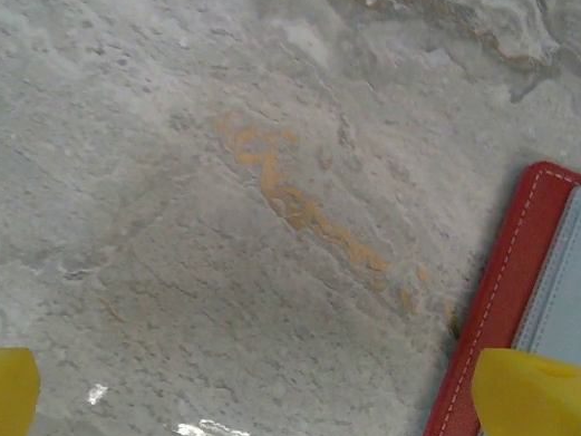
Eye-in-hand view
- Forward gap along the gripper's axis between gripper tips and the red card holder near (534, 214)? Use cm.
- Still 5.0 centimetres.
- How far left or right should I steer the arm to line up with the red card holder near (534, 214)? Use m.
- It comes to 0.085 metres to the right.
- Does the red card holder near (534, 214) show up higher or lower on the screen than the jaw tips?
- In the picture, the red card holder near (534, 214) appears higher than the jaw tips.
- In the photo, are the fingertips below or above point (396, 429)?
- In the photo, the fingertips are above point (396, 429).
